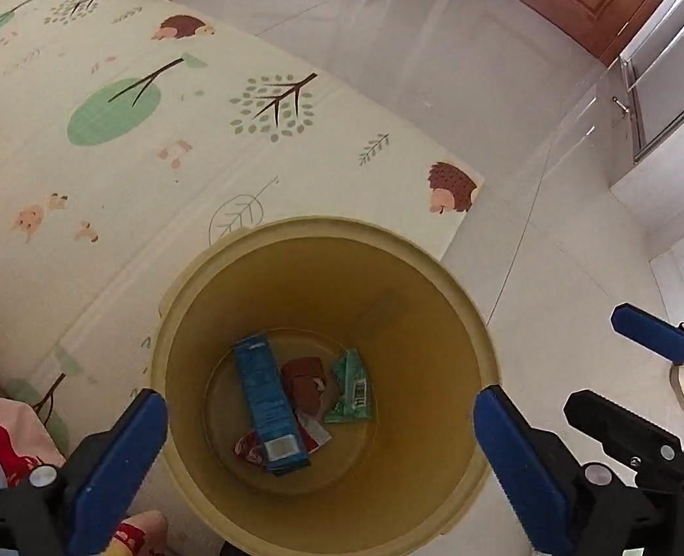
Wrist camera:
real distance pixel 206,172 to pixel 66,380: 40.4 cm
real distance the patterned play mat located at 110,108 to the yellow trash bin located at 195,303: 60.6 cm
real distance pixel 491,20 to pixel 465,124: 84.1 cm
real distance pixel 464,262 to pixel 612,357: 43.5 cm
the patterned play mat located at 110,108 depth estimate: 64.3 cm
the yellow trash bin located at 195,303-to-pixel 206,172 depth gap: 34.8 cm
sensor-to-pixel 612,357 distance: 74.0 cm
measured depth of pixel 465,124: 90.4 cm
